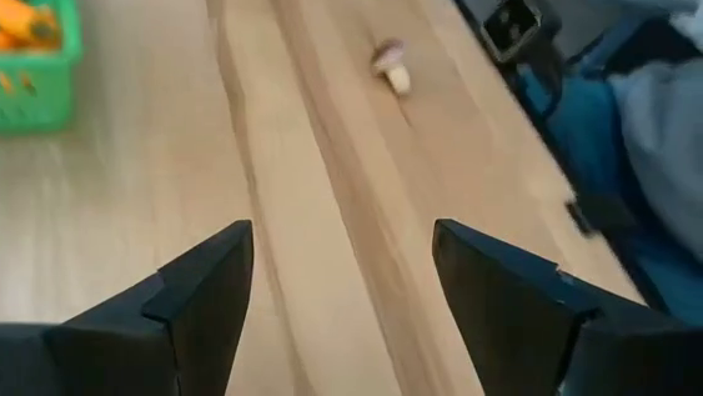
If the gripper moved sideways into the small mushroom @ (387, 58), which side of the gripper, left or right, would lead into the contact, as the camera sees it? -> Right
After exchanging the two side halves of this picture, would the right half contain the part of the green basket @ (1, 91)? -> Yes
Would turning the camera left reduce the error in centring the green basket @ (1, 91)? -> Yes
